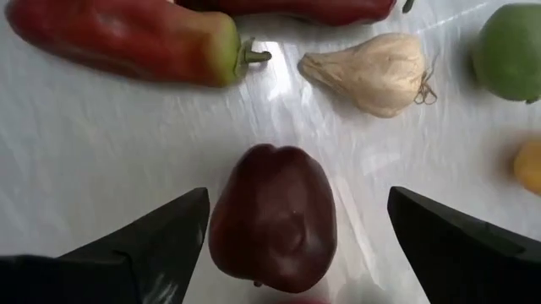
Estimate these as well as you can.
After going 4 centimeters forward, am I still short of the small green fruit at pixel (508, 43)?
Yes
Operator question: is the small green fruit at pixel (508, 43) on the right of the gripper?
Yes
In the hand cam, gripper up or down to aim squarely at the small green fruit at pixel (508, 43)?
Up
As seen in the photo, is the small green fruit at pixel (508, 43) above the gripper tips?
Yes
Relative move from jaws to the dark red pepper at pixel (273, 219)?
1 centimeter to the left, 1 centimeter down and 0 centimeters back
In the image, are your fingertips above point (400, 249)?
Yes
